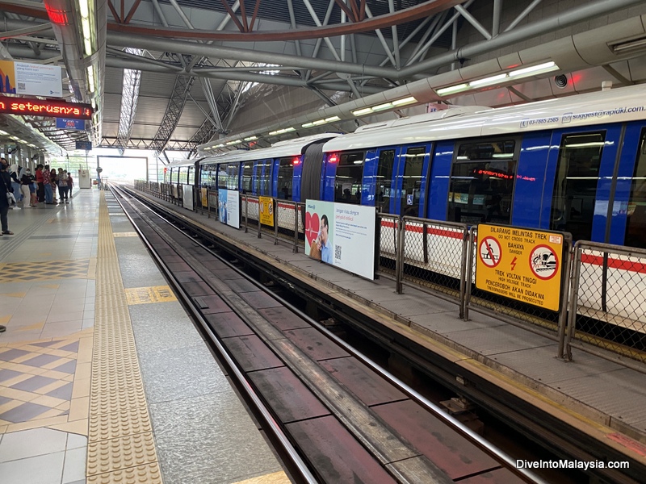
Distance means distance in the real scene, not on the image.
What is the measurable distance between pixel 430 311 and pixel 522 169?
212 cm

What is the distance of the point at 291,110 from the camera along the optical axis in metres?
27.3

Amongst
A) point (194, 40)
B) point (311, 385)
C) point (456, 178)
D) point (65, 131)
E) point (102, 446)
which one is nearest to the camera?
point (102, 446)

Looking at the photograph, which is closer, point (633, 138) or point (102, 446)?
point (102, 446)

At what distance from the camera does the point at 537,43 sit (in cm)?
1221

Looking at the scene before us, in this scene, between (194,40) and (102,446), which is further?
(194,40)

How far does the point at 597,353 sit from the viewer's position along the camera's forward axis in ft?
12.9

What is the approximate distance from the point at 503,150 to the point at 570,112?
3.25 ft

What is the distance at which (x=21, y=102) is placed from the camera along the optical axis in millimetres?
12594

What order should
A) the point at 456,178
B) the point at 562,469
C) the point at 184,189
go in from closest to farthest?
the point at 562,469 → the point at 456,178 → the point at 184,189

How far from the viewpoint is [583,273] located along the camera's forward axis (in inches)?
187

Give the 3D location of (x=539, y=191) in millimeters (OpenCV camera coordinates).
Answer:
(2606, -607, 5391)

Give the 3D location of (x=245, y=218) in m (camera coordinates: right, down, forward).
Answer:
(-2.36, -0.72, 13.61)

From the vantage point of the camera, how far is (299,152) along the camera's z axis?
40.3 feet

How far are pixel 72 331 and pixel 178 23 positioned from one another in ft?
40.0

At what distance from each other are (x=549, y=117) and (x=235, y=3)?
11.3 meters

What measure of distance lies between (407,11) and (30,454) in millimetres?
11184

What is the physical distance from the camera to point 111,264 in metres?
8.80

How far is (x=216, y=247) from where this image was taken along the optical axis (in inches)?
543

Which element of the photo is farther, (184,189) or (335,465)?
(184,189)

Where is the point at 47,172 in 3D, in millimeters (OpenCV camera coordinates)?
(-15265, -3866, 24828)

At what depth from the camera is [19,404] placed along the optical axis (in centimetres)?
342

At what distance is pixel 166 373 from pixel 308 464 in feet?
5.09
